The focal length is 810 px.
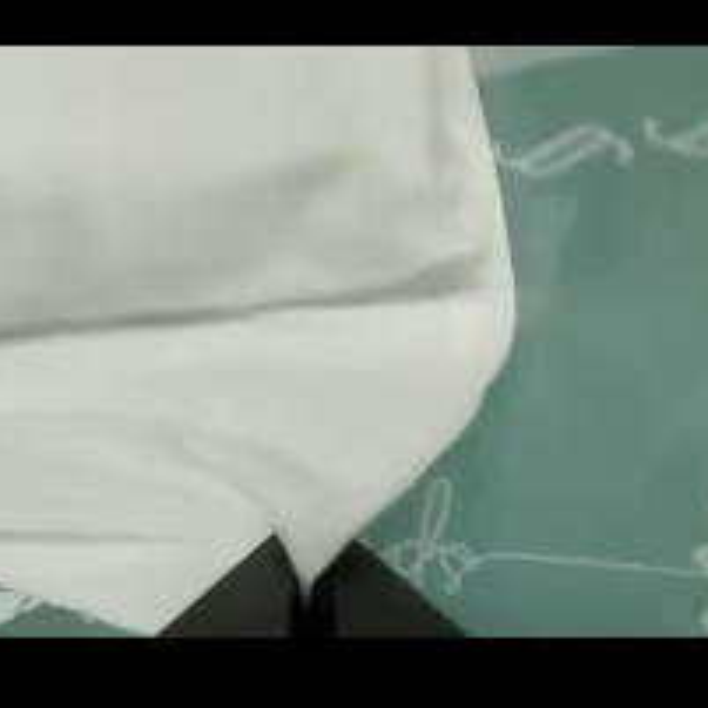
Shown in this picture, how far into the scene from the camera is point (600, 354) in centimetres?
23.0

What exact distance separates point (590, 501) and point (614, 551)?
19 millimetres

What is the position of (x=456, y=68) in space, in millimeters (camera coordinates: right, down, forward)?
(26, -73, 212)

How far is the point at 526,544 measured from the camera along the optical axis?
268mm

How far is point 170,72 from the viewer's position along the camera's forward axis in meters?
0.239

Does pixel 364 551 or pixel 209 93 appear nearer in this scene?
pixel 364 551

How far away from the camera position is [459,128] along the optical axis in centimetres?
21.8

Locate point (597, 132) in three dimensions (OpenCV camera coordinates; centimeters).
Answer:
(6.0, -5.5, 20.7)

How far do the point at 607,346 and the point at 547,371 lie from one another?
1.8 cm

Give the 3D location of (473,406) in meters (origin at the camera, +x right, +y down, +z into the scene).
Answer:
(0.037, 0.016, 0.250)

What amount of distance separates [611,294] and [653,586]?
0.319ft

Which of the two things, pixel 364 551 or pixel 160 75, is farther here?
pixel 160 75

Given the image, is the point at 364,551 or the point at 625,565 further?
the point at 625,565

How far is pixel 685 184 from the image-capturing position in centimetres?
20.5

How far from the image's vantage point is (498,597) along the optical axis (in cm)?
28.1

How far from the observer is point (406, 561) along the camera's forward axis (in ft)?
0.946

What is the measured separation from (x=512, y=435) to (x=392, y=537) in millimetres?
63

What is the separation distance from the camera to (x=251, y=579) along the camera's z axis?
0.152m

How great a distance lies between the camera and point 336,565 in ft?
0.532

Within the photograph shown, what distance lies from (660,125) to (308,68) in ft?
0.303

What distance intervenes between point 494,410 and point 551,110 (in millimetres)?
88
